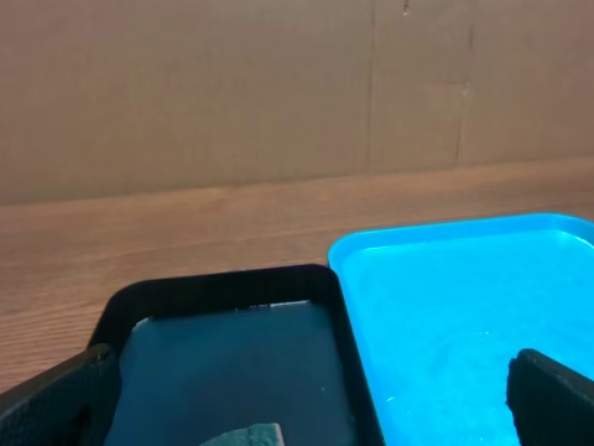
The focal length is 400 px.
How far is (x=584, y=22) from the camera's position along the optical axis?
21.95 inches

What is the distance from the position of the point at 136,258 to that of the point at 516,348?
386 millimetres

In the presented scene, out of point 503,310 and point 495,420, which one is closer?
point 495,420

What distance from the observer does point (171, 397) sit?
11.25 inches

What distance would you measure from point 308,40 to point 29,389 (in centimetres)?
54.9

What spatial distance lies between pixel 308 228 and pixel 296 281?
148 millimetres

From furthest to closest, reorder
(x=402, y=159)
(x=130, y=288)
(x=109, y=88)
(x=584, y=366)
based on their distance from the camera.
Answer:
(x=402, y=159) > (x=109, y=88) > (x=130, y=288) > (x=584, y=366)

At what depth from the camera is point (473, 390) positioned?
0.275m

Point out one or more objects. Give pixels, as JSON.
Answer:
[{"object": "sponge", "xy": [248, 436]}]

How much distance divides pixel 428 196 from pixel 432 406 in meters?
0.341

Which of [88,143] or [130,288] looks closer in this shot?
[130,288]

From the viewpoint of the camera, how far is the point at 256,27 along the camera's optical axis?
1.737 feet

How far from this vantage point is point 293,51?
21.52 inches

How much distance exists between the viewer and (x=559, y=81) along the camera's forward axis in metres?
0.595

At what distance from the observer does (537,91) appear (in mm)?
599

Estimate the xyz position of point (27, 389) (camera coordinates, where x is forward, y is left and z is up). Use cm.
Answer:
(7.1, 4.6, -2.9)

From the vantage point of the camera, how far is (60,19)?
50.9 centimetres

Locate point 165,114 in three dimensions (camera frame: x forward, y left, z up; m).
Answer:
(0.574, 0.185, 0.152)
